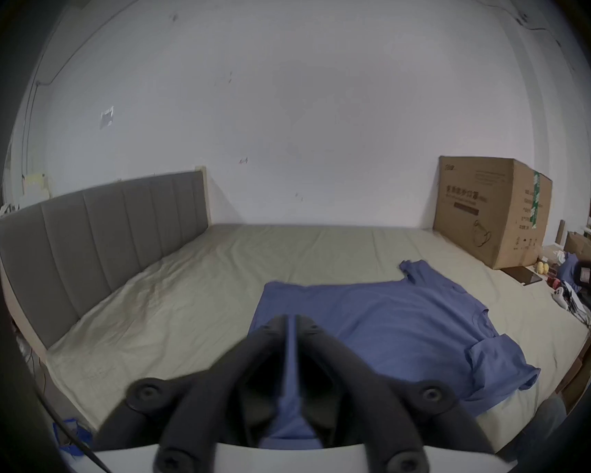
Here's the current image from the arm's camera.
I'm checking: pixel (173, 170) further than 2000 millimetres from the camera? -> no
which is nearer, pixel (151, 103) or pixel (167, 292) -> pixel (167, 292)
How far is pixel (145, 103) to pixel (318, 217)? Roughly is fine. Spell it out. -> one thousand five hundred forty-six millimetres
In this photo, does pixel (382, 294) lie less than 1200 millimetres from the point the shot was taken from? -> yes
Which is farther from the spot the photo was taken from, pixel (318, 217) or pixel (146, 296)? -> pixel (318, 217)
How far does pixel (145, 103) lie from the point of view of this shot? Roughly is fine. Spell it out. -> nine hundred twenty-nine millimetres
